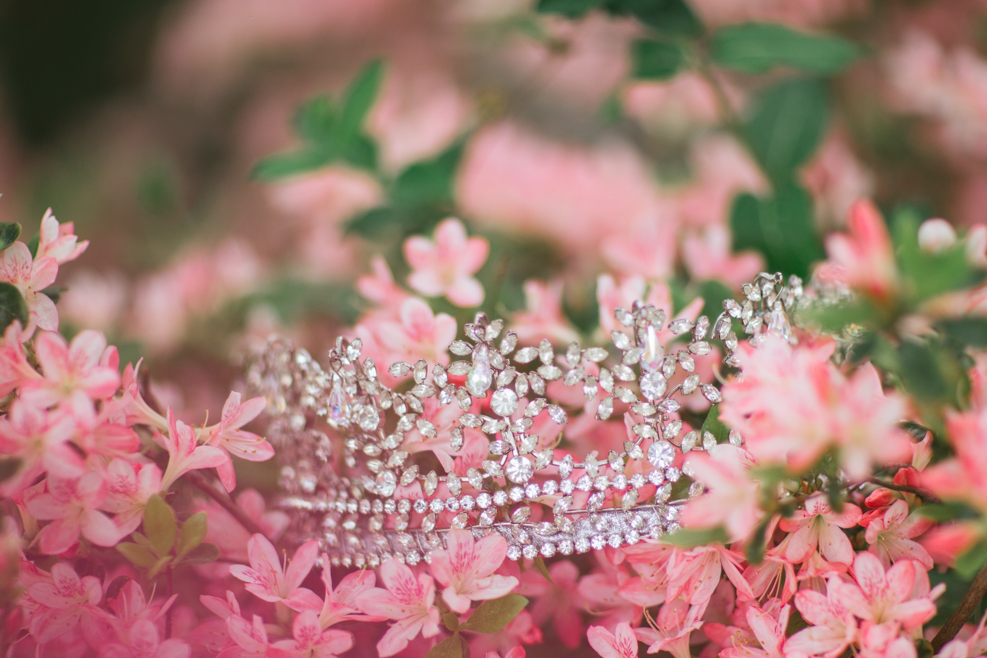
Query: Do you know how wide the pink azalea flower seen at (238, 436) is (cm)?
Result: roughly 2.6 centimeters
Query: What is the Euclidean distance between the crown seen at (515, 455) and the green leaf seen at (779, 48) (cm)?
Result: It comes to 19.0 centimeters.
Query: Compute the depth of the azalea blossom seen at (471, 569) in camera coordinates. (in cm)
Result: I'd estimate 20.7 centimeters.
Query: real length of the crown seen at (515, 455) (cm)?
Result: I'd put the crown seen at (515, 455) at 14.9 centimeters.
